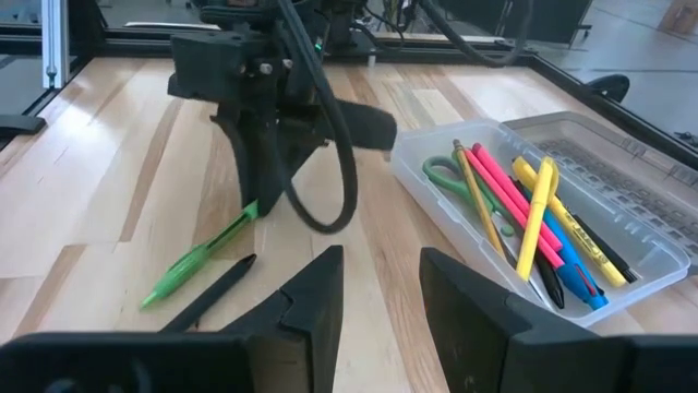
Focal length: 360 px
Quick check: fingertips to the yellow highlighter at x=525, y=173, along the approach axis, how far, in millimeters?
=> 217 millimeters.
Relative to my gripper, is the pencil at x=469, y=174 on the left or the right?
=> Right.
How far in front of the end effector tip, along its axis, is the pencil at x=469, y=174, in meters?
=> 0.221 meters.
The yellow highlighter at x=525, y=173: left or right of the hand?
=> Right.
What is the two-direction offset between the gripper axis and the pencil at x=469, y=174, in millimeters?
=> 99 millimeters right and 37 millimeters down.
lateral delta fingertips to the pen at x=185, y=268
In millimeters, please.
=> 122 millimeters left.
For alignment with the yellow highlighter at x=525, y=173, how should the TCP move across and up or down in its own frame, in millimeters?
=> 149 millimeters right and 35 millimeters down.
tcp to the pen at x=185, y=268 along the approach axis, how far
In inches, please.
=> 4.4 inches.
